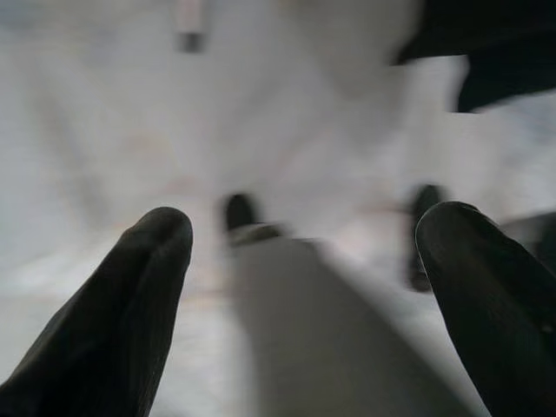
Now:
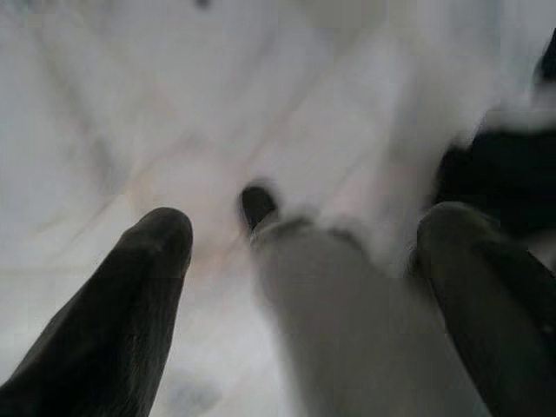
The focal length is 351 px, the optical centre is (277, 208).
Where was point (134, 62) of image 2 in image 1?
[123, 102]
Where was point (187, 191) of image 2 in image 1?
hidden
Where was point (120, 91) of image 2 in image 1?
[107, 131]
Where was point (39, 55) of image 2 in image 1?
[26, 88]
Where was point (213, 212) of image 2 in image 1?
[195, 257]
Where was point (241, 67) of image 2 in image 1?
[234, 113]
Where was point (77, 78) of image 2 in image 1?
[65, 115]
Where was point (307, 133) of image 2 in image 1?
[296, 185]
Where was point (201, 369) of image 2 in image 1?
[175, 399]
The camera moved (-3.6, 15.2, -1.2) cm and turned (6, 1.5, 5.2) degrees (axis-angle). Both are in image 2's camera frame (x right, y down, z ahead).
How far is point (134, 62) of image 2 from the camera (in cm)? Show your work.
In image 1: (123, 102)
Lens distortion: small
With the camera's turn undone = (123, 102) rotated by (-6, -1.5, -5.2) degrees = (108, 154)
Shift in y = 154 - 62 = 92 px
Pixels from centre = 154 - 208 = -54 px
Depth = (focal length * move down - pixels from centre * move ahead) / shift = (351 * 15.2 - (-54) * (-1.2)) / 92 = (5335.2 - 64.8) / 92 = 5270.4 / 92 = 57.3 cm
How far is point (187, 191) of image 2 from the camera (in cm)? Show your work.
In image 1: hidden, so can't triangulate
Depth ≈ 58.9 cm
